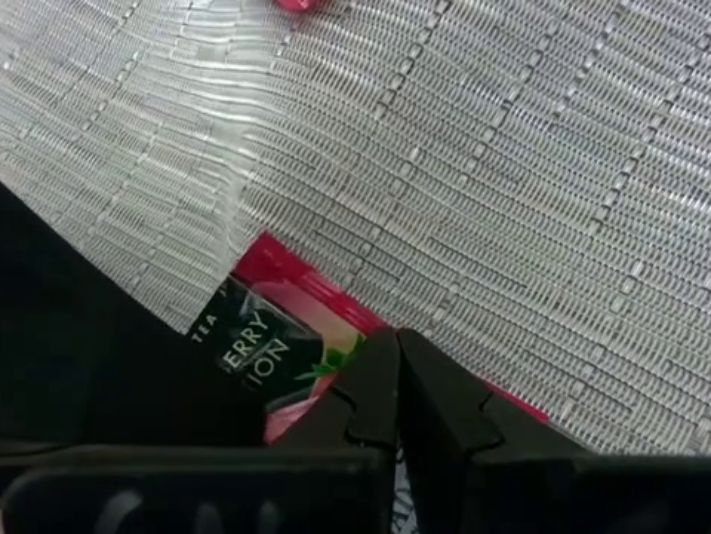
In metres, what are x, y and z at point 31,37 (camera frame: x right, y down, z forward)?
(-0.099, -0.070, 0.148)

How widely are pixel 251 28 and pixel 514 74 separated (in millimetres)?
70

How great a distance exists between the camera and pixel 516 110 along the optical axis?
10.7cm

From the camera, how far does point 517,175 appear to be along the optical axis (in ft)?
0.34

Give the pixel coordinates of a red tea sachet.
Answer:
(291, 344)

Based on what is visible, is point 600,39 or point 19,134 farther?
point 19,134

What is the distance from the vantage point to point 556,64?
0.349 ft

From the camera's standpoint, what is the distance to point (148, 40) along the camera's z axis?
0.14 meters

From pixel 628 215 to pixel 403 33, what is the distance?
6.7 centimetres

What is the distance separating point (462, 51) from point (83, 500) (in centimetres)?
11.2

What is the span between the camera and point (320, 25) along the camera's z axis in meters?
0.12

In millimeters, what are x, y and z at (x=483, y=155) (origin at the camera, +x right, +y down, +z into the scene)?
(29, -25, 108)

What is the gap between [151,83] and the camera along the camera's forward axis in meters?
0.13

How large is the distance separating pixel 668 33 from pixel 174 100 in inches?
4.72

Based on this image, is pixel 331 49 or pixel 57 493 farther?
pixel 331 49

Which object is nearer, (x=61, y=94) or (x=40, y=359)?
(x=40, y=359)

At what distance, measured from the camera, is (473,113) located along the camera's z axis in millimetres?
110

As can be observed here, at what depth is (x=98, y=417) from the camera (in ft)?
0.31
